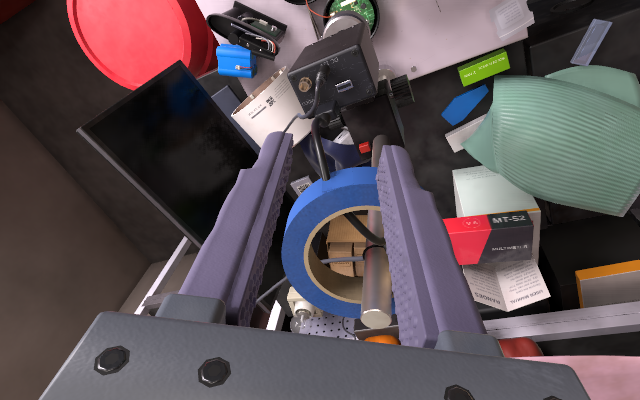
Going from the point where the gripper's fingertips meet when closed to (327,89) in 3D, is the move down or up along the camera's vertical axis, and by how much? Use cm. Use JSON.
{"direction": "up", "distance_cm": 6.9}

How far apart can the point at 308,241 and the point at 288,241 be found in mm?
13

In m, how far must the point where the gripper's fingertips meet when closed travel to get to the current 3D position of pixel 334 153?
0.51

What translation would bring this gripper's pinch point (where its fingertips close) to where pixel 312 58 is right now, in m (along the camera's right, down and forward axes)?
(-0.013, -0.095, 0.135)

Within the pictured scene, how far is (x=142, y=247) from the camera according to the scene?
1.96 m

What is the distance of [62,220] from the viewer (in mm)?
1649

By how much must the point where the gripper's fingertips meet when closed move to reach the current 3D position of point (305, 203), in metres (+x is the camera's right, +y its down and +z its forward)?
(-0.016, 0.022, 0.068)

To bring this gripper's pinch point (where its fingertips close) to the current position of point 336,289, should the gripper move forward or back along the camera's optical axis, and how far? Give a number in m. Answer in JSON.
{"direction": "forward", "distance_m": 0.105}

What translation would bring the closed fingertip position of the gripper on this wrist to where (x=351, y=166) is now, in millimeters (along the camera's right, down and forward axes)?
(50, -41, 513)

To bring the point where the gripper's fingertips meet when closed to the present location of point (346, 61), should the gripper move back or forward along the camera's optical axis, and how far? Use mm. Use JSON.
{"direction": "forward", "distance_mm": 118}

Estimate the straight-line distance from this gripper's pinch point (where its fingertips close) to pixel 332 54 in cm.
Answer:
14.9

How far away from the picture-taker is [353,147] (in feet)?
2.17

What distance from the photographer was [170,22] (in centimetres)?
80.3

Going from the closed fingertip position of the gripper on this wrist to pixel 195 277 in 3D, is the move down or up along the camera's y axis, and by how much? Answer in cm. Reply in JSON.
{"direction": "down", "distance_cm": 3.7}

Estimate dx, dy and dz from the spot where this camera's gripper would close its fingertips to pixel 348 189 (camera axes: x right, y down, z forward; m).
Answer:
(0.010, 0.013, 0.058)

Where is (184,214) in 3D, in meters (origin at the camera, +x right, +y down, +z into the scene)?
(-0.190, 0.020, 0.524)

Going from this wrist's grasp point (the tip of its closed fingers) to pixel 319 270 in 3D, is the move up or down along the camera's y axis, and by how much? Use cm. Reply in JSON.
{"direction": "down", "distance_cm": 7.1}

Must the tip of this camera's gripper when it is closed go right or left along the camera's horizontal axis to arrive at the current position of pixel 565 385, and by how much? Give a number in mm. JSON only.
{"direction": "right", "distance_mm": 32}

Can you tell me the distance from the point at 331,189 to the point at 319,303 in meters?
0.09

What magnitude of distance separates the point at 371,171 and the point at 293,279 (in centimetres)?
9.3
